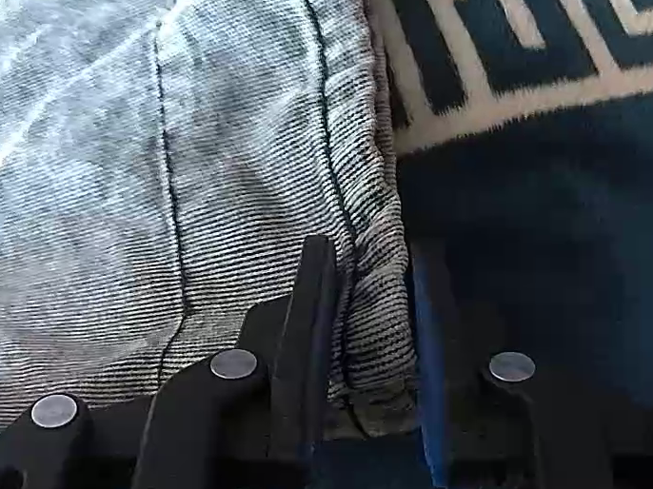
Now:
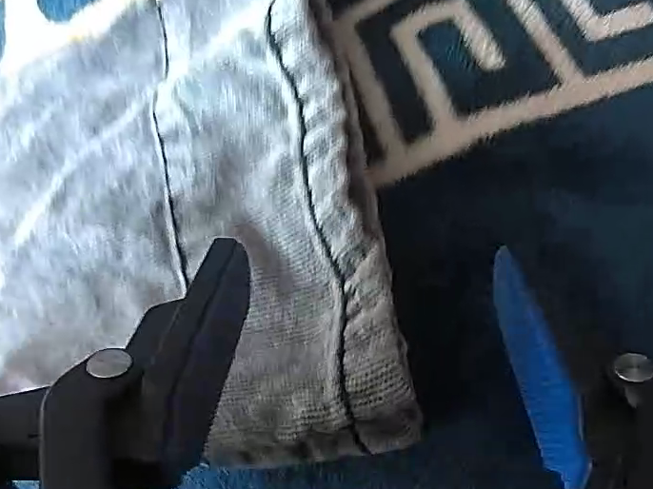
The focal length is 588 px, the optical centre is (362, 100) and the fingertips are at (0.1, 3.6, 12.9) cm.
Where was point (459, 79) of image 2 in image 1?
[496, 53]
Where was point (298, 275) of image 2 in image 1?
[301, 224]
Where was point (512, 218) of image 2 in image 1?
[535, 206]
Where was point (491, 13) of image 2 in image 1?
out of view
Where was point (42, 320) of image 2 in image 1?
[10, 261]
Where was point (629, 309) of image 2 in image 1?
[646, 311]
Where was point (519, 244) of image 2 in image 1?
[540, 234]
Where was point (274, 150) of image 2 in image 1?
[288, 90]
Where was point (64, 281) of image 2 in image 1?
[37, 219]
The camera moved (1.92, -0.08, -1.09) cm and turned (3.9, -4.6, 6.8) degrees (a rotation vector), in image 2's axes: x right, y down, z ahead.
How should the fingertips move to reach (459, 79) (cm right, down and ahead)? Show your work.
Same point in image 1: (496, 53)
Lens distortion: small
With the camera's turn undone = (496, 53) rotated by (-3.9, 4.6, -6.8) degrees = (542, 74)
Shift in x = 542 - 459 = 83 px
Pixels from centre = 542 - 362 = 180 px
Depth = (focal length · move right - pixels from centre · move ahead) / shift = (588 · 1.92 - 180 · (-1.09)) / 83 = (1128.96 - (-196.2)) / 83 = 1325.16 / 83 = 16.0 cm
Right of the camera = (x - centre x) · depth / focal length = (459 - 362) · 16.0 / 588 = 2.6 cm
Down from the camera = (y - centre y) · depth / focal length = (79 - 100) · 16.0 / 588 = -0.6 cm
Offset = (right, down, depth) - fingertips = (2.6, -0.6, 16.0) - (0.1, 3.6, 12.9) = (2.5, -4.2, 3.1) cm
Between the fingers? no
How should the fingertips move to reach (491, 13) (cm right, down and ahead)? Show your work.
Same point in image 1: out of view, so can't triangulate
Depth by eye ≈ 16.4 cm
Right of the camera = (x - centre x) · depth / focal length = (491 - 362) · 16.4 / 588 = 3.6 cm
Down from the camera = (y - centre y) · depth / focal length = (13 - 100) · 16.4 / 588 = -2.4 cm
Offset = (right, down, depth) - fingertips = (3.6, -2.4, 16.4) - (0.1, 3.6, 12.9) = (3.5, -6.0, 3.5) cm
Between the fingers? no
